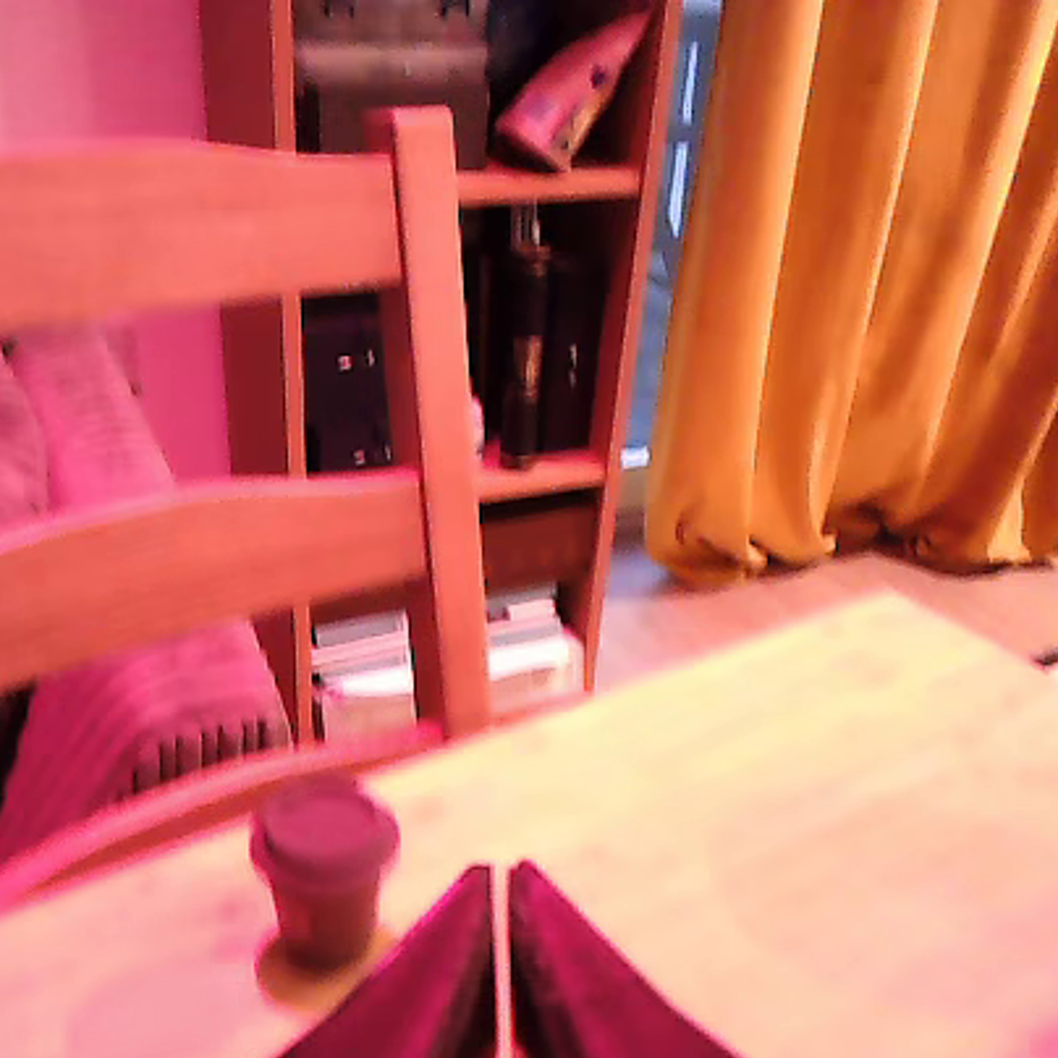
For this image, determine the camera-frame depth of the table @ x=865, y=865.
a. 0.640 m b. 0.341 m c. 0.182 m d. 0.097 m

b.

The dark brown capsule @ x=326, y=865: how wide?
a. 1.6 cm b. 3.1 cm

b.

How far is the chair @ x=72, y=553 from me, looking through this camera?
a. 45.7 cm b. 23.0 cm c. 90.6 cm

a.

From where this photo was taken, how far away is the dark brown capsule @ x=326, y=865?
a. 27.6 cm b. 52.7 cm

a.

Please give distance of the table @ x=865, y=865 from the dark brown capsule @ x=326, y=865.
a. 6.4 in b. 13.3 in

a.

